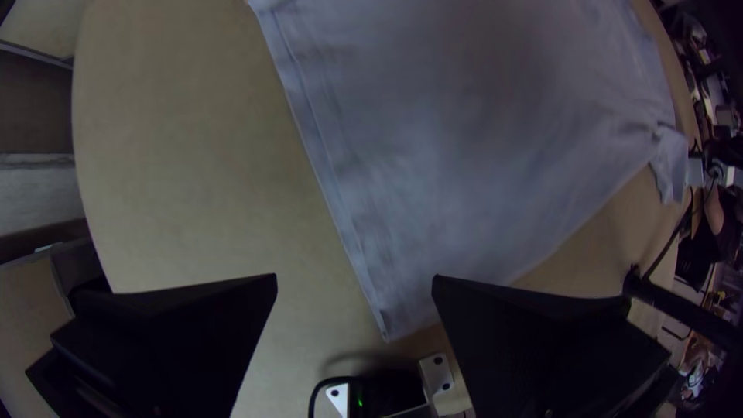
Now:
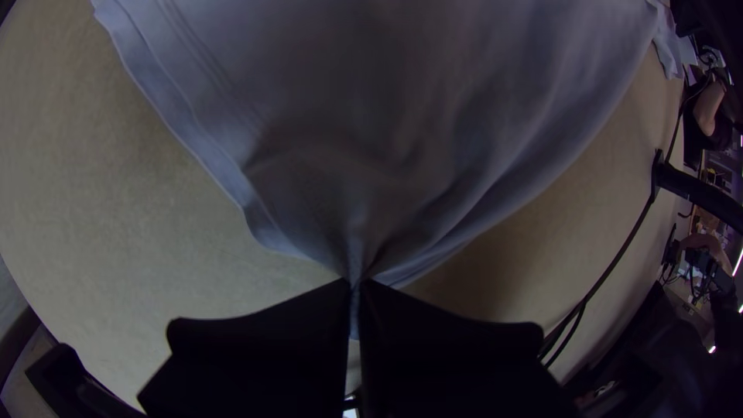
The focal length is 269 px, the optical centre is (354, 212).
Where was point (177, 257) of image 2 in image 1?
[283, 242]
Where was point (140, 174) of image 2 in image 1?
[281, 185]
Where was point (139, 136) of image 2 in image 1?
[290, 164]
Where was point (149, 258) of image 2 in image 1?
[261, 236]
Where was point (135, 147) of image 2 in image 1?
[284, 168]
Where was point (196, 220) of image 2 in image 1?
[308, 225]
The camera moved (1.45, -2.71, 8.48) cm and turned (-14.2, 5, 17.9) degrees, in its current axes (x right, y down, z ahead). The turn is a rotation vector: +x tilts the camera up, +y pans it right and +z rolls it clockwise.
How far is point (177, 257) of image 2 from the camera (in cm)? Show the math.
Match in image 1: (283, 242)
Lens distortion: too large to triangulate
Depth ≈ 10.1 cm
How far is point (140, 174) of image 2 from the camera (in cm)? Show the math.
Match in image 1: (281, 185)
Lens distortion: too large to triangulate
Depth ≈ 8.7 cm
